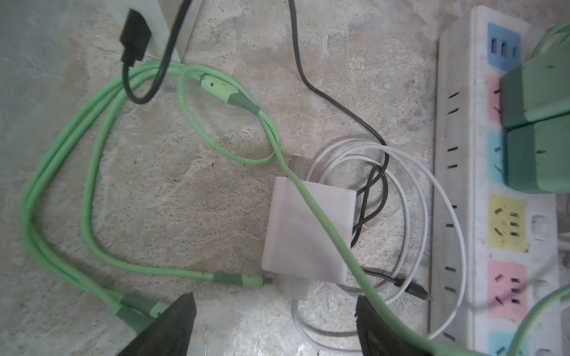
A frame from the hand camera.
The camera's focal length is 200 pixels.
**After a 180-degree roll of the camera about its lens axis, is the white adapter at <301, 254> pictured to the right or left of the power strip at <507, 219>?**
right

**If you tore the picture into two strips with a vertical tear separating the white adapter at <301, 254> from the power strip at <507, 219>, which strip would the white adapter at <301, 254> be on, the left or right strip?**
left

